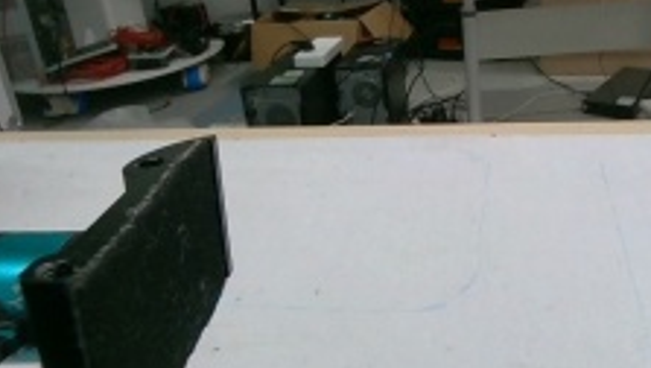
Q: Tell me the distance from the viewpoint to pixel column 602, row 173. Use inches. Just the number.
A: 14.4
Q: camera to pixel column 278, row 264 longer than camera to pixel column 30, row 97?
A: No
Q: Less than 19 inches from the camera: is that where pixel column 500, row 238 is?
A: Yes
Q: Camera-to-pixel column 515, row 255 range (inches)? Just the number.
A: 12.1
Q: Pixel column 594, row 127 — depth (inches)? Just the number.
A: 16.8
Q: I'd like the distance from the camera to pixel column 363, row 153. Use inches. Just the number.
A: 17.5
